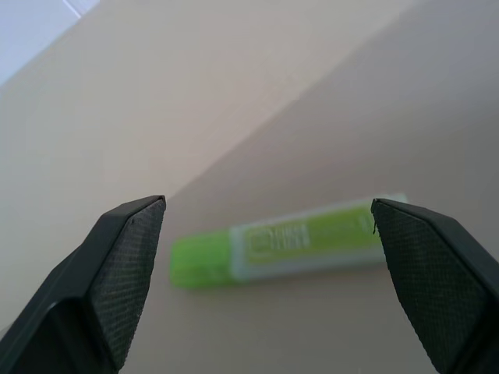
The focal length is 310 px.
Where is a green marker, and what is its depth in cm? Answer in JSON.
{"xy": [331, 237], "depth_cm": 11.8}
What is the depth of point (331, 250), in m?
0.116
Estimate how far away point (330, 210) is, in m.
0.124
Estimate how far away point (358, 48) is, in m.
0.182
